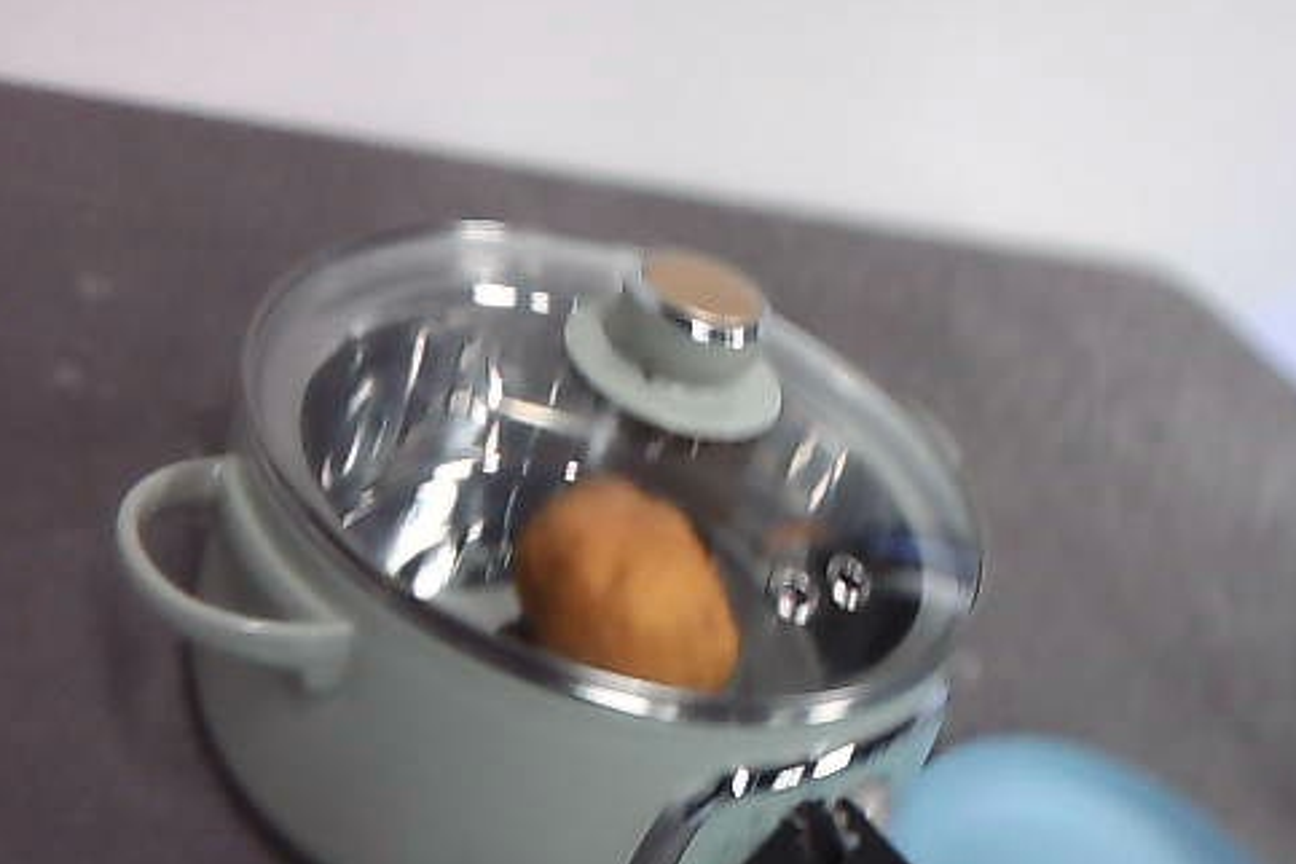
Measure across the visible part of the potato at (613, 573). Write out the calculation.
Physical span ~ 7.6 cm
Edges: (519, 546), (733, 608)
Apparent span = sqrt((733 - 519)**2 + (608 - 546)**2) = 223 px
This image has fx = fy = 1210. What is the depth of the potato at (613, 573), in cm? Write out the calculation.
Depth = focal length * physical span / apparent span = 1210 * 7.6 / 223 = 41.2 cm
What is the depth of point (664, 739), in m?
0.312
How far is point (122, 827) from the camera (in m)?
0.375
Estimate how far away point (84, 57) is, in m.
0.682
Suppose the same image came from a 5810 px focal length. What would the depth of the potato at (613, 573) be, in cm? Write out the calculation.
Depth = focal length * physical span / apparent span = 5810 * 7.6 / 223 = 198.0 cm
